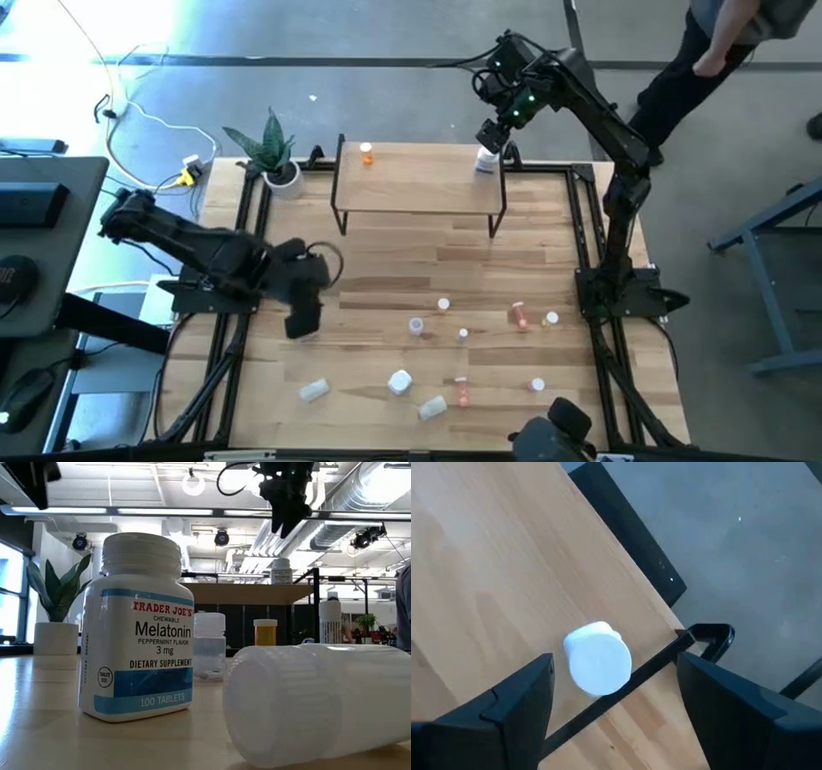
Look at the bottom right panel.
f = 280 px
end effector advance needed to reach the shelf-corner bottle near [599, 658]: 2 in.
